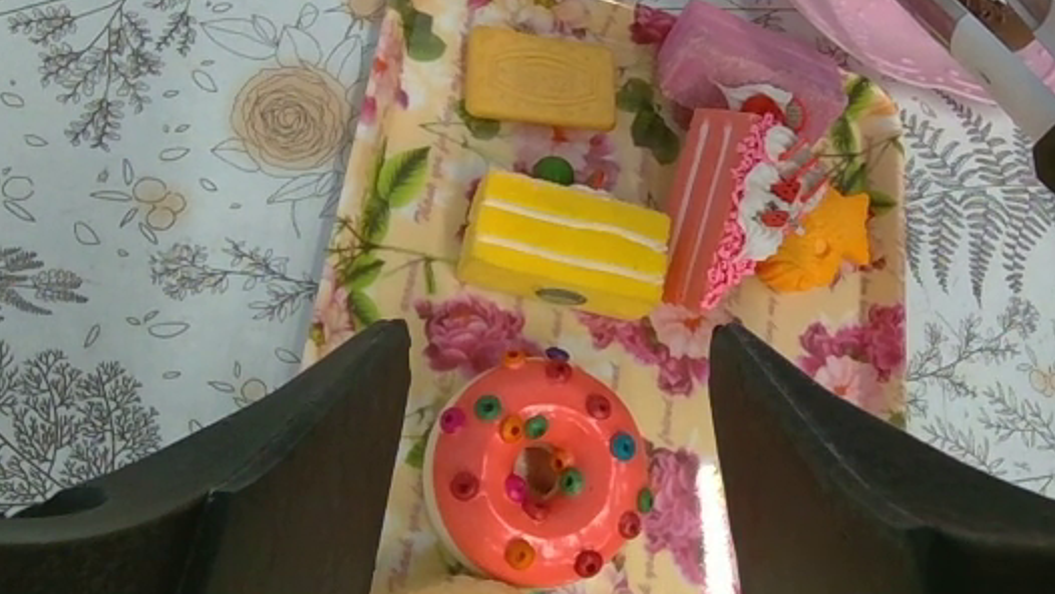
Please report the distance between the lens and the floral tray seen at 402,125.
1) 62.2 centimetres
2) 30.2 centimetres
2
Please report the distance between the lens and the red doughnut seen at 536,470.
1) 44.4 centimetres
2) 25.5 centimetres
2
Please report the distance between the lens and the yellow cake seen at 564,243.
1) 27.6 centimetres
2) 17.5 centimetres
1
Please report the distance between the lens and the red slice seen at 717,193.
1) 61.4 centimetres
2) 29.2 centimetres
2
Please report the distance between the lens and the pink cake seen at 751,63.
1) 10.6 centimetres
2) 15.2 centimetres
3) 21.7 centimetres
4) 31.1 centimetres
4
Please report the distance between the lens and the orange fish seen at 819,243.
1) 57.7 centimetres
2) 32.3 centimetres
2
